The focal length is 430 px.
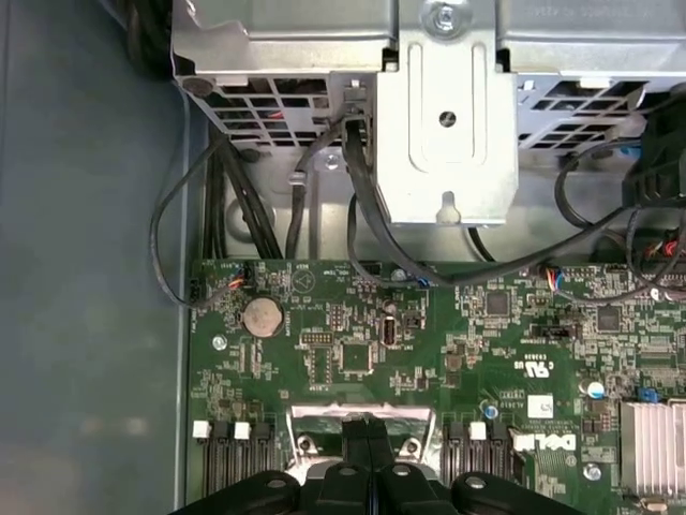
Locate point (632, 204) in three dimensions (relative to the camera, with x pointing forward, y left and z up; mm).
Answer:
(175, -121, 24)

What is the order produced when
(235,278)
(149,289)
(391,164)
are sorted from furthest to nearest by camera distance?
(235,278), (149,289), (391,164)

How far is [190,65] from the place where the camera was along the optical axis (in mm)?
154

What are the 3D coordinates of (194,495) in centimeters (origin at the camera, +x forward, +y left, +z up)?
(22.0, 7.6, -12.2)

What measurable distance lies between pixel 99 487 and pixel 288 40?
172mm

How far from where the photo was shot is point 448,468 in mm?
214

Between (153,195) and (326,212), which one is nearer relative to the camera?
(153,195)

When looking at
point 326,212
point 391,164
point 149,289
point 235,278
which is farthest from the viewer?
point 326,212

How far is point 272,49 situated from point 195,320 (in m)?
0.141

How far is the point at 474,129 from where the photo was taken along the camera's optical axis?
0.144m

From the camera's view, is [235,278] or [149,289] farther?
[235,278]

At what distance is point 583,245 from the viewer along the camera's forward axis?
23.3cm

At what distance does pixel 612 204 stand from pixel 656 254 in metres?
0.036

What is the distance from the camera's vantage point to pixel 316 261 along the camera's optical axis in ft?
0.742

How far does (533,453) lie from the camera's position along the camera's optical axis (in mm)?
219

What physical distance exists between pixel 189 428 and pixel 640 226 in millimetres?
262

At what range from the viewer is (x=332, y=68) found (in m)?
0.149

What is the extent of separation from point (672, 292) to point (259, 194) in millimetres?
226

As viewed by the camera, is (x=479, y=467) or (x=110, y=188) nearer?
(x=110, y=188)

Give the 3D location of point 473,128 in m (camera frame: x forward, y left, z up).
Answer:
(0.145, -0.045, 0.046)

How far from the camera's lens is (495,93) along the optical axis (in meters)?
0.145

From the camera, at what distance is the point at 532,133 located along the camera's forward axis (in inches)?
8.19

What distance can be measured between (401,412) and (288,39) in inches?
7.03
